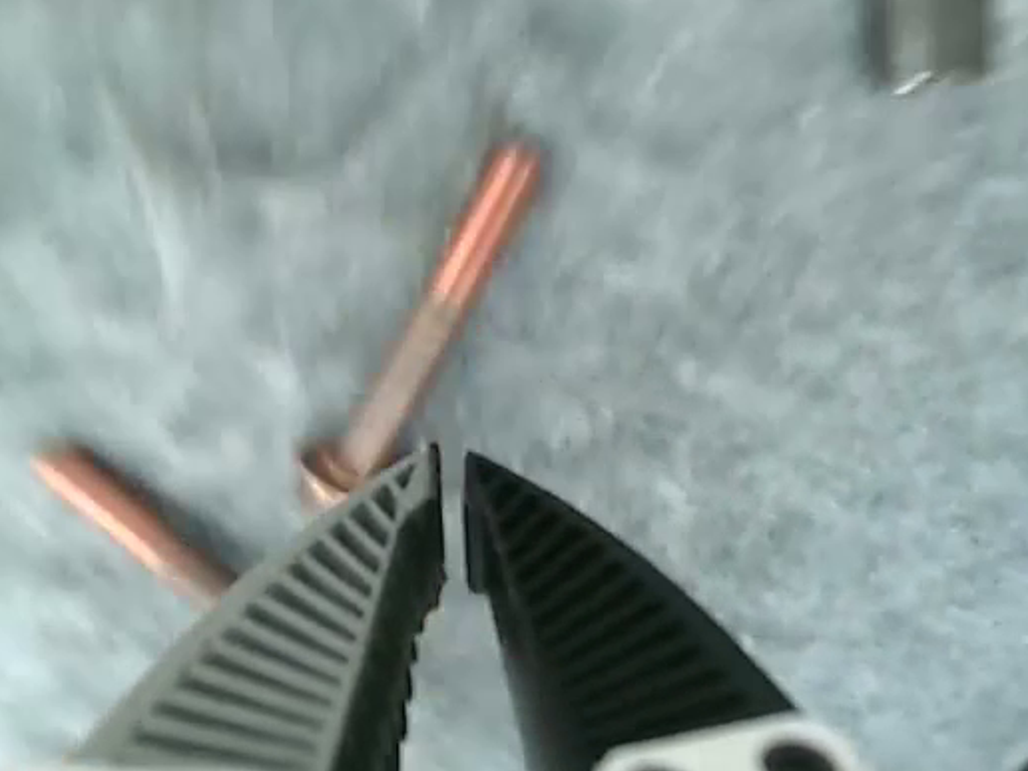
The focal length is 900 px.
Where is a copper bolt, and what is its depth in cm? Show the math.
Position in the image: (333, 467)
Endpoints: (318, 502), (536, 152)
Size in pixels = sqrt((536 - 318)^2 + (502 - 152)^2) = 412 px
Real size ≈ 7.4 cm
Depth = focal length * real size / size in pixels = 900 * 7.4 / 412 = 16.2 cm
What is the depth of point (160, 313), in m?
0.16
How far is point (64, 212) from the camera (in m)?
0.15
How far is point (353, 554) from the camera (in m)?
0.11
